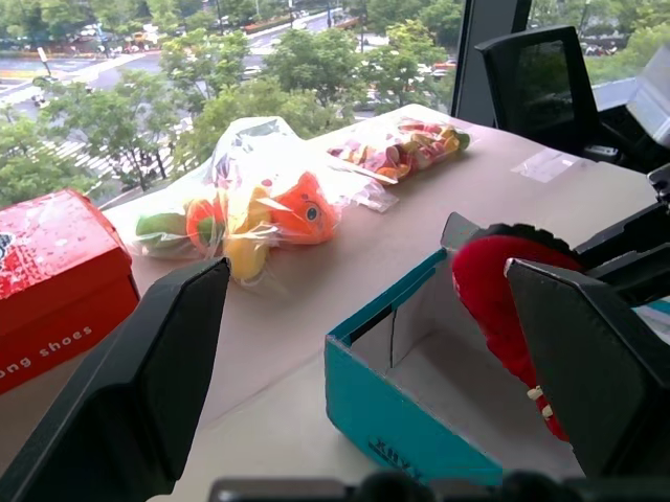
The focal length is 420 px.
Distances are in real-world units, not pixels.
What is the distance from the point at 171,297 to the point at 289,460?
237mm

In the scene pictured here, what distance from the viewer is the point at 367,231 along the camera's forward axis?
19.18 inches

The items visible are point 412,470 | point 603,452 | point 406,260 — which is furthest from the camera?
point 406,260

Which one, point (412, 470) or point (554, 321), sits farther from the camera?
point (412, 470)

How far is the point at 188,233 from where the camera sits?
1.450ft

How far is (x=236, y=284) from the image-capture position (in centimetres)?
41.8

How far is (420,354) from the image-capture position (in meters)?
0.34

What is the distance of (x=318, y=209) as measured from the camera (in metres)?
0.45

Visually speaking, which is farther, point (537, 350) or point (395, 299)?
point (395, 299)

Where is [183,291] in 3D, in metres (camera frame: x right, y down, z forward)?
(-0.028, 0.007, 0.077)

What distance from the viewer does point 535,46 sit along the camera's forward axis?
0.97 metres

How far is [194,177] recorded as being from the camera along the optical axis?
21.61 inches

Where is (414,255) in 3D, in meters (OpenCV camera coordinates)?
(0.087, 0.004, 0.453)

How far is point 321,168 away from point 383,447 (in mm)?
348

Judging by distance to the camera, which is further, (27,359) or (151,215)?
(151,215)

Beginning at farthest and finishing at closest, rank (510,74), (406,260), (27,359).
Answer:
1. (510,74)
2. (406,260)
3. (27,359)

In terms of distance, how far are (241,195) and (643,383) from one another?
41.0 centimetres

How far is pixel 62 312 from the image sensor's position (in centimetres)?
32.4

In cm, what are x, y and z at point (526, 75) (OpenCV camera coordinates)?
(46.2, -42.5, 98.7)

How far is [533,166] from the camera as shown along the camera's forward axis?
25.14 inches

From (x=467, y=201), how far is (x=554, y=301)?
48.4cm

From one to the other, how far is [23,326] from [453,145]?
1.888ft

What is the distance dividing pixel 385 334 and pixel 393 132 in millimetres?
427
